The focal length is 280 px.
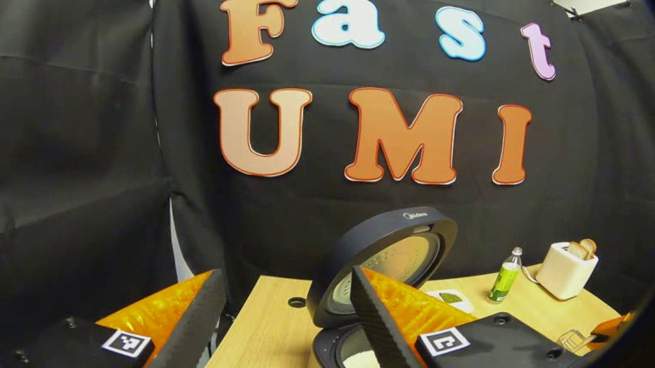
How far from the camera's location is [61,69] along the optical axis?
341 mm

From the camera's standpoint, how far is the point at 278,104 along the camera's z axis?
781 mm

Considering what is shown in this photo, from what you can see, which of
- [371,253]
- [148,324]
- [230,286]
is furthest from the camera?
[230,286]

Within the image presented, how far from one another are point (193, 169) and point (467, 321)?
0.959 metres

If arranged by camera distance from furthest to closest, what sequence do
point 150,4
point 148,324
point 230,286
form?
point 230,286 > point 150,4 > point 148,324

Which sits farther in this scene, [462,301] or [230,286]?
[230,286]

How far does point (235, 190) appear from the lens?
2.933 ft

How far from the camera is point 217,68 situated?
0.758m

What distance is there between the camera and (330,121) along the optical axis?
789mm

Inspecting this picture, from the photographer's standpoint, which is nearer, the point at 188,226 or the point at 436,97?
the point at 436,97

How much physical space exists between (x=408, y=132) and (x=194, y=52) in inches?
30.93

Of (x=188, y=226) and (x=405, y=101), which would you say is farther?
(x=188, y=226)

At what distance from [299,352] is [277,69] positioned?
88.5 cm

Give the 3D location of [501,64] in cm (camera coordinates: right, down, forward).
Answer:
(64.2, -44.0, 72.3)

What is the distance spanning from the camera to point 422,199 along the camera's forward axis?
2.743ft

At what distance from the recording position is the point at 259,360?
1.530 feet

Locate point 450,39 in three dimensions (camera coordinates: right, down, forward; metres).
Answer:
(0.438, -0.520, 0.715)

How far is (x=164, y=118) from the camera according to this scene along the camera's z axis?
79.0 centimetres

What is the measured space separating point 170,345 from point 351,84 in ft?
2.673

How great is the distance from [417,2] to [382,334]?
1.004 metres

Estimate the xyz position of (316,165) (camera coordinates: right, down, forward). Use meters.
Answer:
(-0.035, -0.063, 0.828)

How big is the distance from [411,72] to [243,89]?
1.759 feet

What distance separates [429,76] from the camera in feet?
2.457
